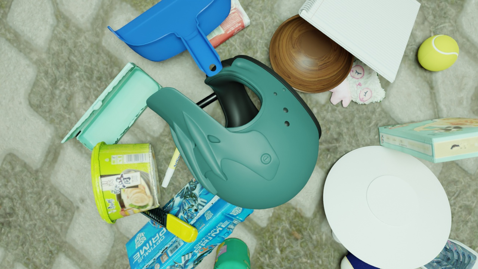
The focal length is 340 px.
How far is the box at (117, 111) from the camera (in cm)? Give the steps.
Opposite edges: (147, 74), (85, 147)
True size: about 17.5 cm
Size in the image = sqrt((147 - 85)^2 + (147 - 74)^2) = 96 px
Depth = focal length * true size / size in the image = 340 * 17.5 / 96 = 62.0 cm
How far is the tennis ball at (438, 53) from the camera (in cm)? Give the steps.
Opposite edges: (417, 53), (458, 53)
True size: about 7.5 cm
Size in the image = 458 - 417 = 41 px
Depth = focal length * true size / size in the image = 340 * 7.5 / 41 = 62.2 cm
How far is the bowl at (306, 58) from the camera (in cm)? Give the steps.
Opposite edges: (273, 35), (340, 83)
True size: about 15.0 cm
Size in the image = sqrt((340 - 273)^2 + (83 - 35)^2) = 82 px
Depth = focal length * true size / size in the image = 340 * 15.0 / 82 = 62.2 cm
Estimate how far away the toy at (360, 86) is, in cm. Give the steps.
Opposite edges: (329, 90), (384, 90)
True size: about 10.4 cm
Size in the image = 384 - 329 = 55 px
Depth = focal length * true size / size in the image = 340 * 10.4 / 55 = 64.3 cm
